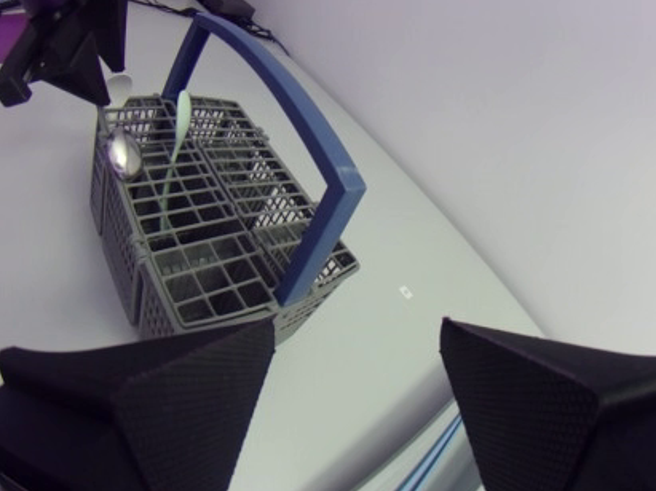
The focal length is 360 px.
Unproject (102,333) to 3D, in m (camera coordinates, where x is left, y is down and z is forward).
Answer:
(0.185, 0.073, 0.249)

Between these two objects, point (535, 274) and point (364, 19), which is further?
point (364, 19)

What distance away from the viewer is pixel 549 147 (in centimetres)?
52.9

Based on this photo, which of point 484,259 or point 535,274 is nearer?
point 535,274

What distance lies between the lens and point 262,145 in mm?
316

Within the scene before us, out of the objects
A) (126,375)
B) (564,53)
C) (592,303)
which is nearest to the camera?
(126,375)

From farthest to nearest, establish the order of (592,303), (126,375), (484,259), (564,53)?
(484,259)
(592,303)
(564,53)
(126,375)

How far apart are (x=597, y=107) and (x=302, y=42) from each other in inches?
28.25

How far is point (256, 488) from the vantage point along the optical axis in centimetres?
23.0

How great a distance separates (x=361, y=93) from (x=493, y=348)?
781mm

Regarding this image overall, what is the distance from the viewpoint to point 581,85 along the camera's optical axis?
459 millimetres

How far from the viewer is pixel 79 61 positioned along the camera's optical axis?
0.156 meters

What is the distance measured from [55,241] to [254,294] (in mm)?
225

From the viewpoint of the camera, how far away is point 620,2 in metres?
0.355

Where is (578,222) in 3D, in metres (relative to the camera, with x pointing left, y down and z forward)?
(-0.434, -0.038, 0.523)

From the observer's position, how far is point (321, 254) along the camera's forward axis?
0.628 feet

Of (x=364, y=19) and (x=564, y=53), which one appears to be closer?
(x=564, y=53)

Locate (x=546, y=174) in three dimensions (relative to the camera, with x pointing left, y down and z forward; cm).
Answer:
(-38.2, -12.4, 54.6)

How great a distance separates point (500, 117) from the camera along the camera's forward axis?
57.7cm

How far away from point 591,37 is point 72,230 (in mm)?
777

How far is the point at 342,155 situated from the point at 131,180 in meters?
0.143

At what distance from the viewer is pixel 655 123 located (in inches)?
15.16

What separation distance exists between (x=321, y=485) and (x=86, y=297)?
0.822 ft
